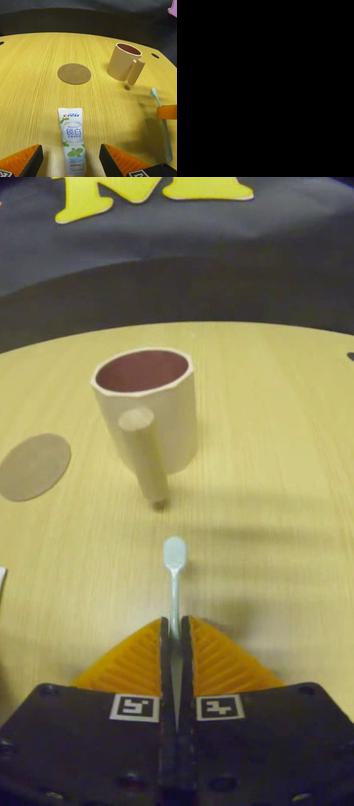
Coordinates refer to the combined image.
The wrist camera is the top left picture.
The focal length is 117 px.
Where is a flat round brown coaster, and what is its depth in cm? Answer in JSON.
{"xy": [74, 73], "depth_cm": 30.9}
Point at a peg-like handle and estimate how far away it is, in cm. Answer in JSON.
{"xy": [136, 72], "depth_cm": 23.6}
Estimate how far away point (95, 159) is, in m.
0.18
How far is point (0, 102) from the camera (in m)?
0.23
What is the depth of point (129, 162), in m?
0.09
